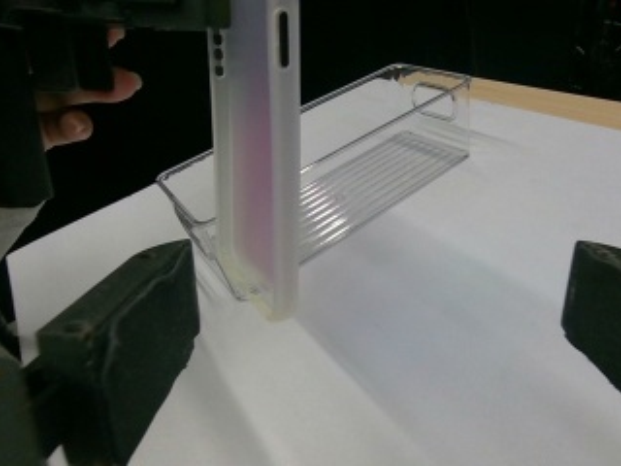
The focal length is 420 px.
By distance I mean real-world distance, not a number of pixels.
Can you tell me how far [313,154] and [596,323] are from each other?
0.394 m

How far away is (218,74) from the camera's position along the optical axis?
0.192 meters

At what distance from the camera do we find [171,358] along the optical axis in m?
0.081

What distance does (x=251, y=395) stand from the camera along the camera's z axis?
0.803 ft

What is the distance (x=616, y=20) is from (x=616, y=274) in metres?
1.924

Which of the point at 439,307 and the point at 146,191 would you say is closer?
the point at 439,307

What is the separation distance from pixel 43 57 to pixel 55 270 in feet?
0.876

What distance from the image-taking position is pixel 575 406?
19.1 centimetres

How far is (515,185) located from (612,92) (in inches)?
66.94

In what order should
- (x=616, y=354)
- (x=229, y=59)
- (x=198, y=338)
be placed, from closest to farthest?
(x=616, y=354)
(x=229, y=59)
(x=198, y=338)

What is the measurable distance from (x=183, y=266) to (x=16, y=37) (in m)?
0.174

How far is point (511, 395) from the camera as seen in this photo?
0.669 feet

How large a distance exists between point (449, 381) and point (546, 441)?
51mm

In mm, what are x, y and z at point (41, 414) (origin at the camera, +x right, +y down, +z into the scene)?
(-34, 23, 56)

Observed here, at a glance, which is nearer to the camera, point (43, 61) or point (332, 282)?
point (43, 61)

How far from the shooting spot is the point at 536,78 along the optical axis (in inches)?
55.88

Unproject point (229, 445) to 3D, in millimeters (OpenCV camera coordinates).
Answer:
(-42, 111, 224)

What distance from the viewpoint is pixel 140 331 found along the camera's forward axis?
2.75 inches

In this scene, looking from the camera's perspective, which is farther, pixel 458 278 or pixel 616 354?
pixel 458 278

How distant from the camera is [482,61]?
4.569ft

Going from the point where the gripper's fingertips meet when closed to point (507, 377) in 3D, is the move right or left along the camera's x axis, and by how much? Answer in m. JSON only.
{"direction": "right", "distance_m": 0.085}

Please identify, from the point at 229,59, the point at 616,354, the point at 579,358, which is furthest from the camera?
the point at 579,358

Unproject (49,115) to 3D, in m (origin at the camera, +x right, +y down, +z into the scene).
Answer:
(-0.140, -0.063, 0.237)

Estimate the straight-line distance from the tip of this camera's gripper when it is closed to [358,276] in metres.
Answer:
0.187

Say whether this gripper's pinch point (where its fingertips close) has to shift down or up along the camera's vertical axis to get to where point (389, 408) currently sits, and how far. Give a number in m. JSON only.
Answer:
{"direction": "down", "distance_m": 0.085}

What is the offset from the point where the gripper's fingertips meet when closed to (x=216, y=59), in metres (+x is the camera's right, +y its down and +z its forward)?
(-0.059, -0.084, 0.079)

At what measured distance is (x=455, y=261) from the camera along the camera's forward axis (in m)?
0.285
